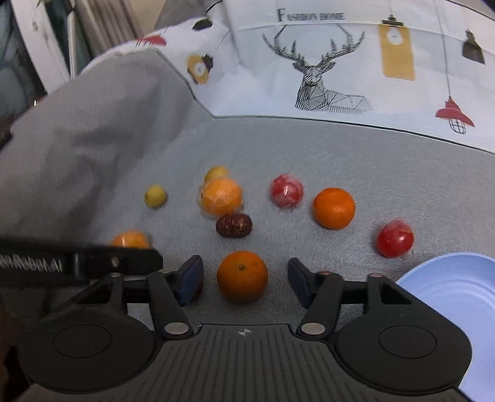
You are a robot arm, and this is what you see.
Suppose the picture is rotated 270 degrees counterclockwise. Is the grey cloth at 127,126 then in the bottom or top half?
top

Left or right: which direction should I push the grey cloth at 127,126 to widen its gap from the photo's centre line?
left

